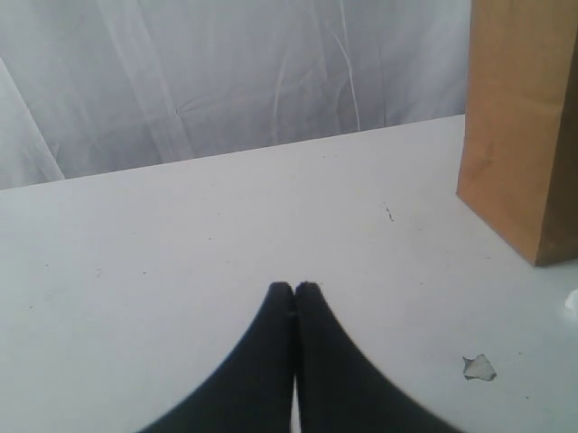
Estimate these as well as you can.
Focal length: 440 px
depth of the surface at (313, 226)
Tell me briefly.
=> Around 49.8 centimeters.
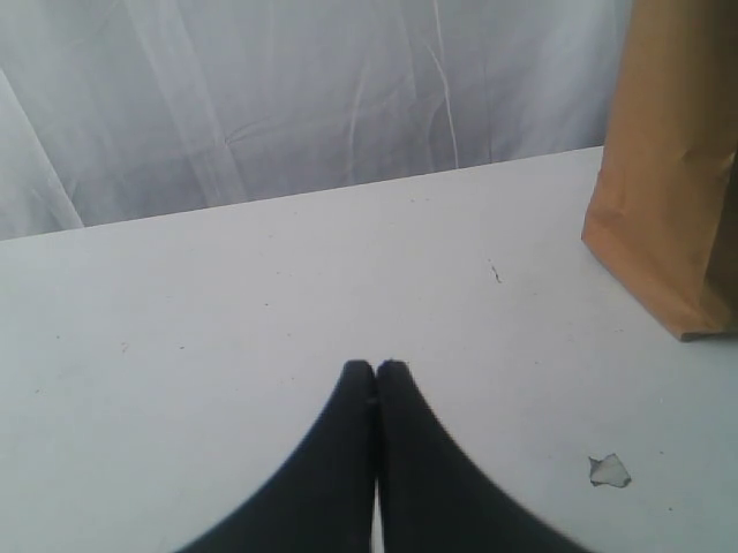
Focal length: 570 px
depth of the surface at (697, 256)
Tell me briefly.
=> Around 34.3 centimeters.
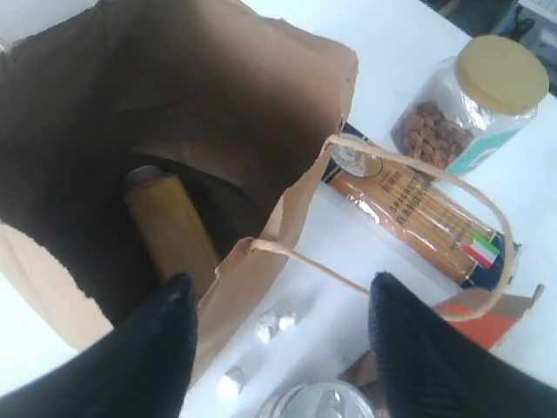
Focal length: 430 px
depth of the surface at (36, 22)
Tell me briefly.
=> Around 54.3 centimeters.
